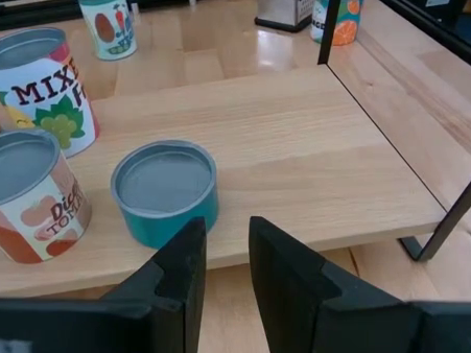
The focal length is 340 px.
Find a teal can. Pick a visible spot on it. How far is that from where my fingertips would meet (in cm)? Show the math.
Where the fingertips would meet: at (225, 230), depth ~ 11.0 cm
Teal can: at (165, 192), depth ~ 20.4 cm
Ahead = object depth - fingertip depth = 20.4 - 11.0 = 9.4 cm
Right of the fingertips ~ -2.7 cm
Down from the fingertips ~ -0.6 cm
Straight-line distance = sqrt(ahead**2 + right**2 + down**2) = sqrt(9.4**2 + (-2.7)**2 + (-0.6)**2) = 9.8 cm
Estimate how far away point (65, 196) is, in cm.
19.8
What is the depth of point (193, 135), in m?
0.28
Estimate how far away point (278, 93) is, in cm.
31.1
